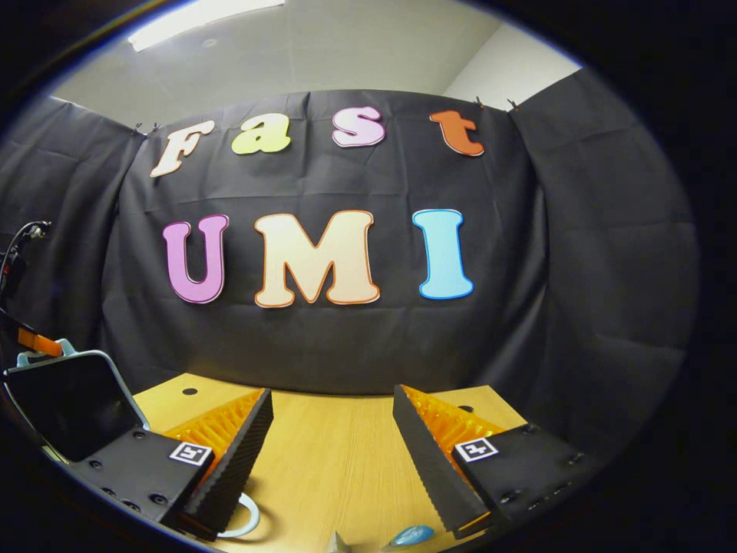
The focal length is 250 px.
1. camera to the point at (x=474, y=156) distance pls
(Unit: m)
Seen from the camera, the point at (x=474, y=156) lies at a depth of 0.80 metres.
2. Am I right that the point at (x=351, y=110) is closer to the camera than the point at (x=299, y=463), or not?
No
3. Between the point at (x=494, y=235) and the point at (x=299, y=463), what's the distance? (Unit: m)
Going straight from the point at (x=494, y=235) to the point at (x=299, y=463) covers 0.93 metres.
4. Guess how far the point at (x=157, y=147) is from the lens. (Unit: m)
The depth at the point at (x=157, y=147) is 0.70 metres.
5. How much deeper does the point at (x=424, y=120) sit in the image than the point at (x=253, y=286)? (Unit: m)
Behind the point at (x=253, y=286), at a greater camera distance, sits the point at (x=424, y=120), by 0.12 metres.
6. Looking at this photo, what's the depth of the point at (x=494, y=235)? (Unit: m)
The depth at the point at (x=494, y=235) is 0.76 metres.
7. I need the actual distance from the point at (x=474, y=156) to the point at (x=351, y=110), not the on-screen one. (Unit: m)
The estimated distance from the point at (x=351, y=110) to the point at (x=474, y=156) is 0.52 metres.
